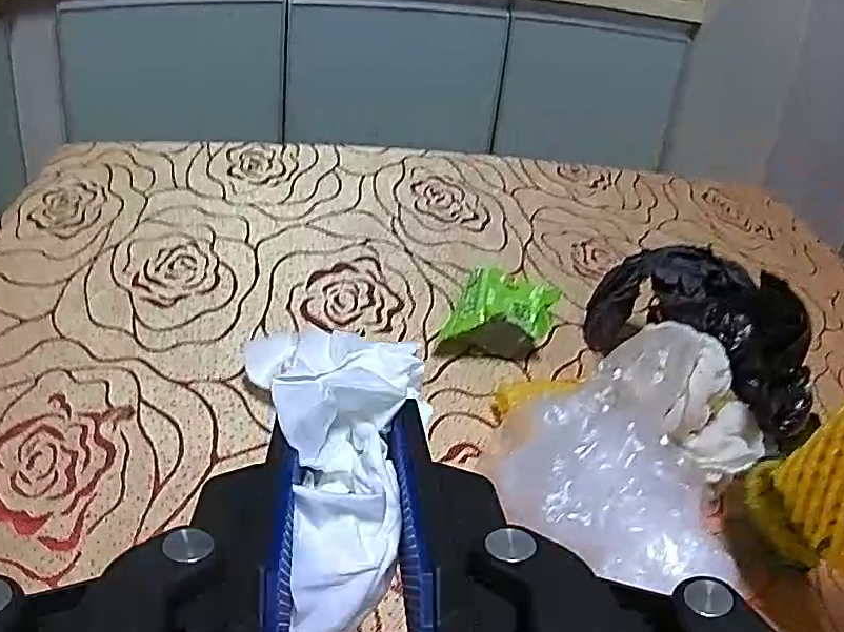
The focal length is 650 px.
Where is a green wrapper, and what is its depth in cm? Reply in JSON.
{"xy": [498, 309], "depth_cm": 29.9}
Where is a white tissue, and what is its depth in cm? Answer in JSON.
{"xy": [340, 409], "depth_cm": 11.1}
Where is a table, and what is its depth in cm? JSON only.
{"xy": [149, 304], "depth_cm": 33.1}
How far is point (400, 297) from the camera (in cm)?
35.0
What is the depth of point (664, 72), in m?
1.06
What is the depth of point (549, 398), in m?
0.20
